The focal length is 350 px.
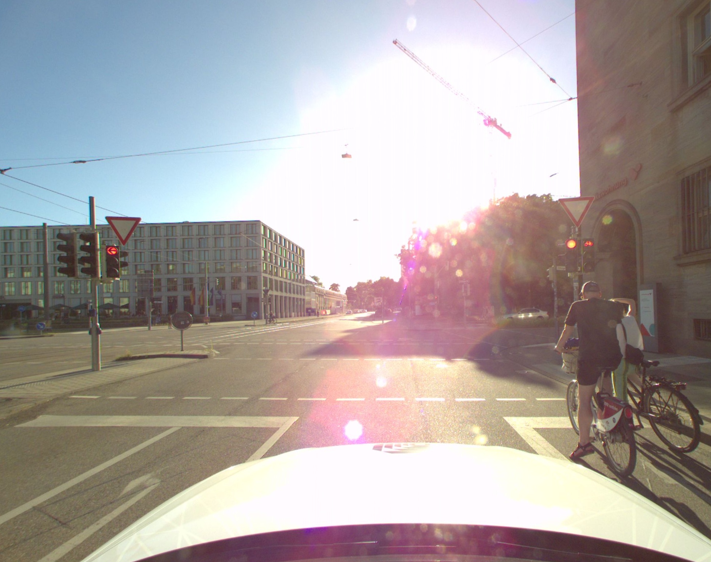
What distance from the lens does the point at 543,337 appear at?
671 inches

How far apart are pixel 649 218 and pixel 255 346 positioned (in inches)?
592

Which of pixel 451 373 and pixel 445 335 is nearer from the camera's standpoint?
pixel 451 373

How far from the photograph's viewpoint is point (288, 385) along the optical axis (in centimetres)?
744

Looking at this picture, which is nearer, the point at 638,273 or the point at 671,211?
the point at 671,211

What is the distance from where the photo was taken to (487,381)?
23.9 feet

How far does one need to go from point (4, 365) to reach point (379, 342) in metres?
13.0

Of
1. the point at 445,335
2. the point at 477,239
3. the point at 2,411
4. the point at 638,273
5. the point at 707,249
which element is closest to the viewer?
the point at 2,411

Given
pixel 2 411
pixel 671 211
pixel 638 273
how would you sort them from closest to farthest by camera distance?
pixel 2 411 < pixel 671 211 < pixel 638 273

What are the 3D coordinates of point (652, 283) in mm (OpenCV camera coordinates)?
(8226, 46, 8938)

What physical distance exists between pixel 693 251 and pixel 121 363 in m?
16.0

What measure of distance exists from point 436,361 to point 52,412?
27.8 feet

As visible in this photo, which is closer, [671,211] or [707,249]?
[707,249]

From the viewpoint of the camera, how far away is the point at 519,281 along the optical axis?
47874 mm

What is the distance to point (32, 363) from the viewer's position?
1283 centimetres

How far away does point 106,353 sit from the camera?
50.6ft

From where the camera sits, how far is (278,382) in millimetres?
7766

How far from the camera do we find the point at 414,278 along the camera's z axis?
4799 centimetres

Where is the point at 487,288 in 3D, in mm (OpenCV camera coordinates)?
(17295, 968, 44560)

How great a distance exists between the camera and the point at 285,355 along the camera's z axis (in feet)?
41.6

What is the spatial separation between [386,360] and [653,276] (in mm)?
8270

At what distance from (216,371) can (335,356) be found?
3.82m

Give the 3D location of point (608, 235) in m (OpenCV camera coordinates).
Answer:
(9.55, -1.72, 12.53)
